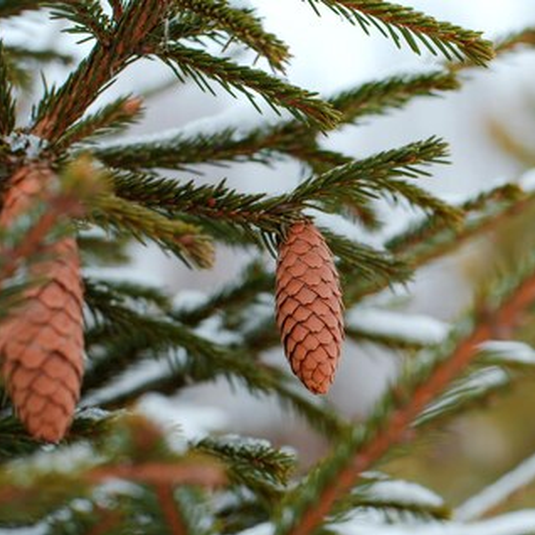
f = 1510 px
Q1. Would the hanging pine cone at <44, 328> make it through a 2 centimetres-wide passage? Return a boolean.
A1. false

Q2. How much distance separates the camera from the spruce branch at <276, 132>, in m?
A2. 0.763 metres

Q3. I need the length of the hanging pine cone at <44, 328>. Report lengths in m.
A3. 0.105 metres

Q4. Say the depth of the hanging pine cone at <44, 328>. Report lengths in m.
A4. 0.580 metres

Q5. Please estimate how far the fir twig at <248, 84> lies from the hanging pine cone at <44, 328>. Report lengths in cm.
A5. 14.1 centimetres

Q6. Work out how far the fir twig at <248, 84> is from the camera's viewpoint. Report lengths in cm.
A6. 64.8 centimetres

